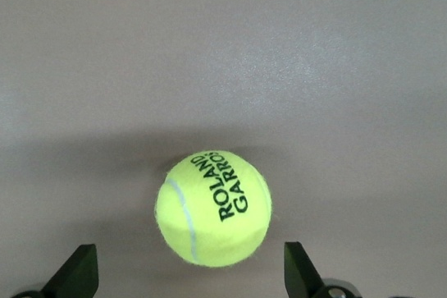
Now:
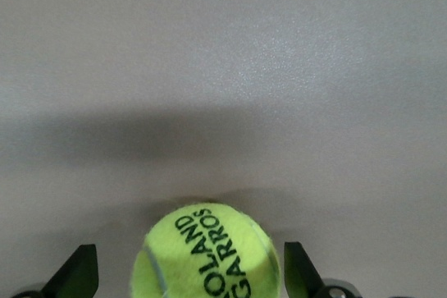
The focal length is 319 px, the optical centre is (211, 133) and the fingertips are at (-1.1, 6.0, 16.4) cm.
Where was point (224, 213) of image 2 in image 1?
[228, 154]
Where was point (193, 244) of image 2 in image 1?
[205, 171]
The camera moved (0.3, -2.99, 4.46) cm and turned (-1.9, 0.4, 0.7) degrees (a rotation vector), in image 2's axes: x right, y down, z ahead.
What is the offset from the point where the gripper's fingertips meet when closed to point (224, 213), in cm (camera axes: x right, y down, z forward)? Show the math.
In image 1: (228, 154)
Lens distortion: small
Without the rotation = (228, 154) rotated by (1.9, -0.4, -0.7) degrees = (226, 143)
Disparity in y = 143 − 213 = -70 px
Pixels from centre = 143 − 133 = 10 px
Depth = (focal length × move down − pixels from centre × move ahead) ÷ disparity = (319 × (-2.99) − 10 × 4.46) ÷ (-70) = (-953.81 − 44.6) ÷ (-70) = -998.41 ÷ (-70) = 14.3 cm
Right of the camera = (x − centre x) × depth ÷ focal length = (224 − 211) × 14.3 ÷ 319 = 0.6 cm
Down from the camera = (y − centre y) × depth ÷ focal length = (213 − 133) × 14.3 ÷ 319 = 3.6 cm
From the fingertips = (right, down, depth) − fingertips = (0.6, 3.6, 14.3) − (-1.1, 6.0, 16.4) = (1.7, -2.4, -2.1) cm
Would closing now pinch that exact spot? no
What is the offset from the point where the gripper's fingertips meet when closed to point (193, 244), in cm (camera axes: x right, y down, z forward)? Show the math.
In image 1: (205, 171)
Lens distortion: small
Without the rotation = (205, 171) rotated by (1.9, -0.4, -0.7) degrees = (203, 160)
Disparity in y = 160 − 244 = -84 px
Pixels from centre = 160 − 133 = 27 px
Depth = (focal length × move down − pixels from centre × move ahead) ÷ disparity = (319 × (-2.99) − 27 × 4.46) ÷ (-84) = (-953.81 − 120.42) ÷ (-84) = -1074.23 ÷ (-84) = 12.8 cm
Right of the camera = (x − centre x) × depth ÷ focal length = (193 − 211) × 12.8 ÷ 319 = -0.7 cm
Down from the camera = (y − centre y) × depth ÷ focal length = (244 − 133) × 12.8 ÷ 319 = 4.5 cm
From the fingertips = (right, down, depth) − fingertips = (-0.7, 4.5, 12.8) − (-1.1, 6.0, 16.4) = (0.4, -1.5, -3.6) cm
Would closing now pinch that exact spot? no
